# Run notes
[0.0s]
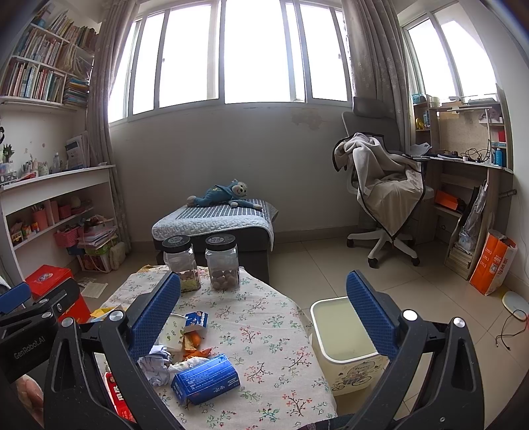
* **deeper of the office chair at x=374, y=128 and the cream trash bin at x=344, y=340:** the office chair
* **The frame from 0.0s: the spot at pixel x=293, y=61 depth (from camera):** 1.26m
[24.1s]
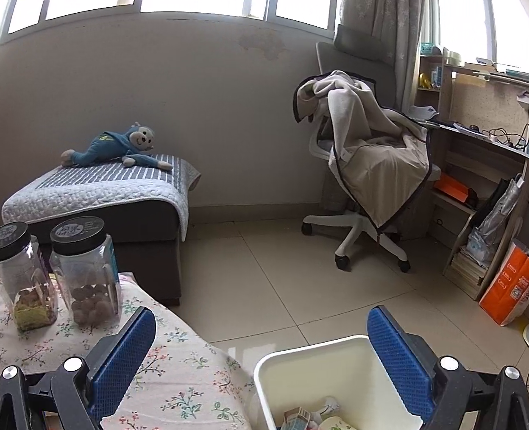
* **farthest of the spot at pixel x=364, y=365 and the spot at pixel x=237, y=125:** the spot at pixel x=237, y=125
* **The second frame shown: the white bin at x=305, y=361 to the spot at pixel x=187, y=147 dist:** 1.05m
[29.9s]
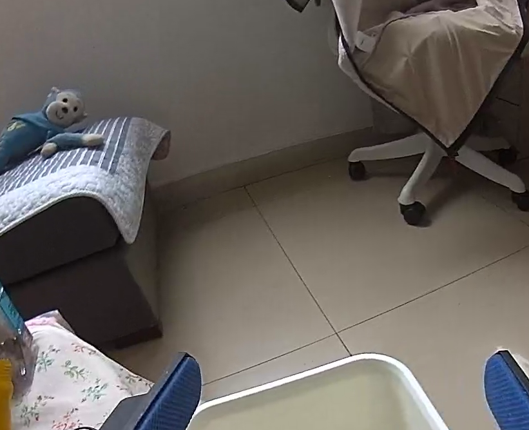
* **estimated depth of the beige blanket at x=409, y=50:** 0.71m
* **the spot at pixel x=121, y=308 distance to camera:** 0.74m
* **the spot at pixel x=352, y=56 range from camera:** 0.74m
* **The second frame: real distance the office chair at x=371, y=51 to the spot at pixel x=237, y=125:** 0.85m
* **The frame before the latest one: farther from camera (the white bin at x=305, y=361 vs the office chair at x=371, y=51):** the office chair
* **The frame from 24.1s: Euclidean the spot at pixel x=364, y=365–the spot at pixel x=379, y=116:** 0.90m
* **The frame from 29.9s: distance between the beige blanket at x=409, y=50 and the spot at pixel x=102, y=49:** 0.87m
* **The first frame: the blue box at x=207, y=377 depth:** 0.27m
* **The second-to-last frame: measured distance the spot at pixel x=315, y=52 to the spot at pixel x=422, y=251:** 1.23m
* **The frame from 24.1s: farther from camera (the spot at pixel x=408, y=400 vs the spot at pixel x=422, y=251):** the spot at pixel x=422, y=251
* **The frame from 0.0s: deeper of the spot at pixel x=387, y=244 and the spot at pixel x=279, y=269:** the spot at pixel x=387, y=244
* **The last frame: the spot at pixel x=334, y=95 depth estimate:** 1.32m
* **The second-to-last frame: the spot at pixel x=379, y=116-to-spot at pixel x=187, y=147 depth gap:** 0.23m
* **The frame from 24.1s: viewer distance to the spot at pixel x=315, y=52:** 1.17m
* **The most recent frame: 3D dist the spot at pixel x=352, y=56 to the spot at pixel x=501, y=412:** 0.76m
